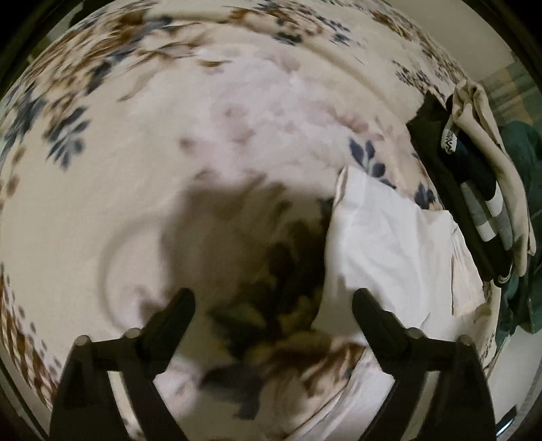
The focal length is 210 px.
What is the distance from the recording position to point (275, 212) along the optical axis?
117 millimetres

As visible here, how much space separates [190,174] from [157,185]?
0.020 meters

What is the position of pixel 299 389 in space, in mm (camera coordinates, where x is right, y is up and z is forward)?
(18, -104, 103)

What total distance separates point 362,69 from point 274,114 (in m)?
0.164

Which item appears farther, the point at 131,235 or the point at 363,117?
the point at 363,117

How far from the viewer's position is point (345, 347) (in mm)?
115

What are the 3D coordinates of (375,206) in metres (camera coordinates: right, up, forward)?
(0.069, 0.015, 0.127)

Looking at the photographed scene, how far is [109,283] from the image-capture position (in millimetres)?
85

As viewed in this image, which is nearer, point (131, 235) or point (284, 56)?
point (131, 235)

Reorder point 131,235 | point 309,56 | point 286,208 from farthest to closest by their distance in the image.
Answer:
point 309,56, point 286,208, point 131,235

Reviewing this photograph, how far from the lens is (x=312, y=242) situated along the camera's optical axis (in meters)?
0.121

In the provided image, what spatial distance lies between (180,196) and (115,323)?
83 millimetres

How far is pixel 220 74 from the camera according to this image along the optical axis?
0.123 m

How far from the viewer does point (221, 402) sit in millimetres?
89

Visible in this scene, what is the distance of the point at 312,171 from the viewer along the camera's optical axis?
0.128 m

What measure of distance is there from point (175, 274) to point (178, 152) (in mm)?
69

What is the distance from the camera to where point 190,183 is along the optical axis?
0.107m

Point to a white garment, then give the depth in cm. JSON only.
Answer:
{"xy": [389, 251], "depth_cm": 12.4}

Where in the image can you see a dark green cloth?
(540,226)
